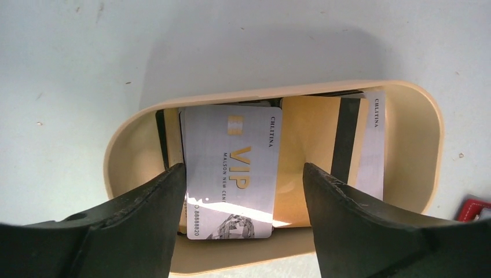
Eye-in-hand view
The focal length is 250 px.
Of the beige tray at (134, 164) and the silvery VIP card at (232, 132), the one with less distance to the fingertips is the silvery VIP card.
